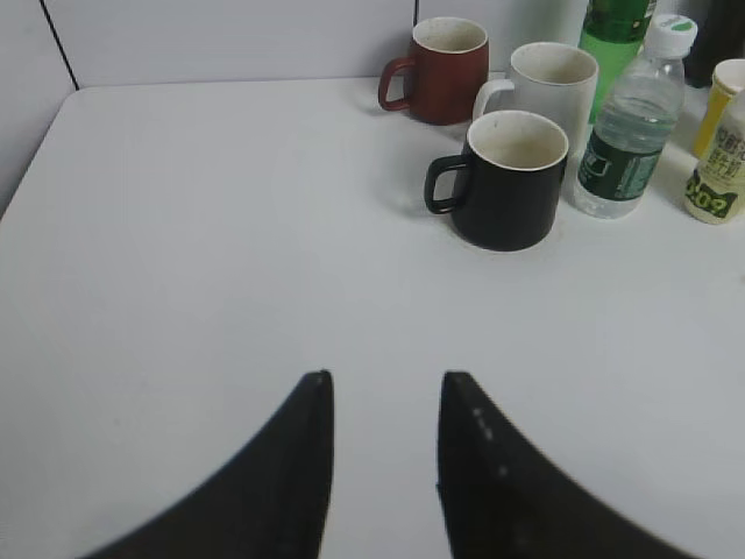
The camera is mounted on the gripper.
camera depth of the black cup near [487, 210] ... 46.0 centimeters
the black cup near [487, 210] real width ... 10.2 centimeters
